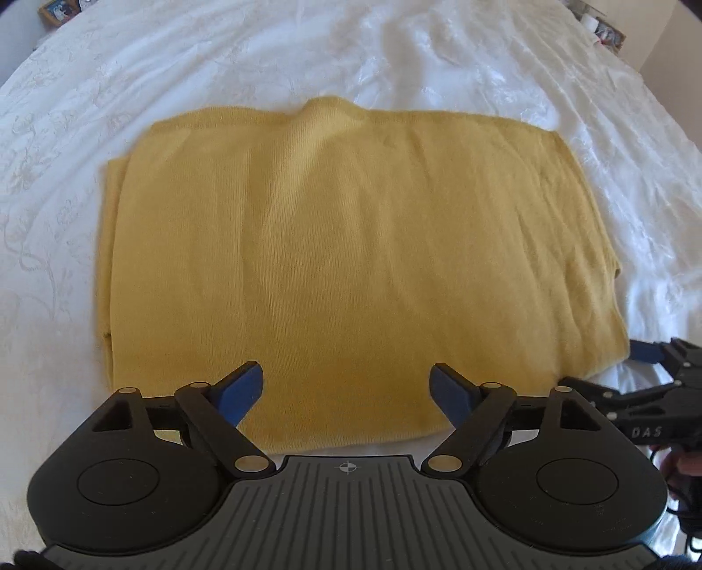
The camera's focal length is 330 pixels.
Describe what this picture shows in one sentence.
A folded mustard-yellow knit garment lies on a white patterned bedspread, with a black gripper with blue-padded fingers in the foreground and part of another black gripper at the right.

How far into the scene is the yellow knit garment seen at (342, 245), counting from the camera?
18.9 cm.

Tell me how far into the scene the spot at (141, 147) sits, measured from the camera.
20.0 cm.

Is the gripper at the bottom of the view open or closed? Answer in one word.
Open

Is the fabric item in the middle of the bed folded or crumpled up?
Folded, lying flat

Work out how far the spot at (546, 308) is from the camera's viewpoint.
19.5 cm.

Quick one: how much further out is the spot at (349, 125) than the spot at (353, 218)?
3.2 cm.

